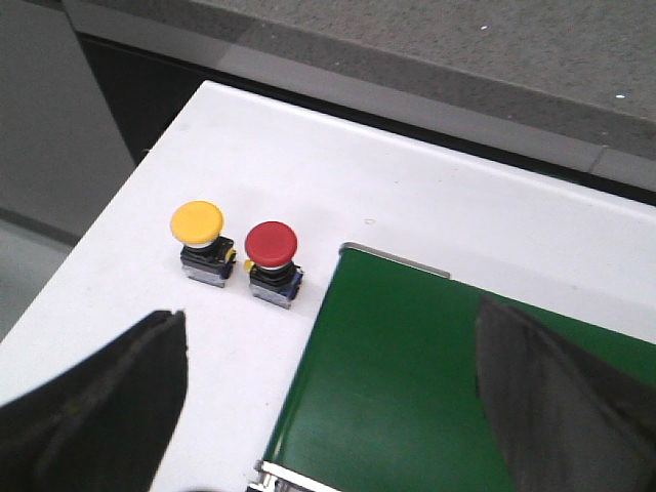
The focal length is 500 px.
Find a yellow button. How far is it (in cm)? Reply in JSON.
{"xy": [197, 222], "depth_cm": 37.3}
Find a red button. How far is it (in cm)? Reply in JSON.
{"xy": [272, 243], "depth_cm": 36.4}
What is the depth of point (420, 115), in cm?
50.8
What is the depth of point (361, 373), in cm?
31.7
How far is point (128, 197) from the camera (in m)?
0.474
